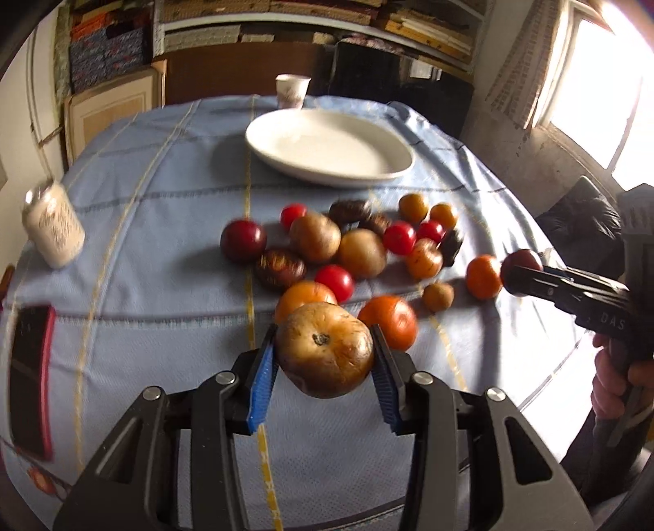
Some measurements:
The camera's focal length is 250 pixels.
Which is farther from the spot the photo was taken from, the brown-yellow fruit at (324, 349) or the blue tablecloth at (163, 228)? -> The blue tablecloth
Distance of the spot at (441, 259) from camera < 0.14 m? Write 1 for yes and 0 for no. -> 0
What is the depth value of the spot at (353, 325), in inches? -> ~4.1 in
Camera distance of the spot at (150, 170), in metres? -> ~0.282 m
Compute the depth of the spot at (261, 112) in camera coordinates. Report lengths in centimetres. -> ~46.4 cm
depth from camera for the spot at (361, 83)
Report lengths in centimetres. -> ~105.0 cm
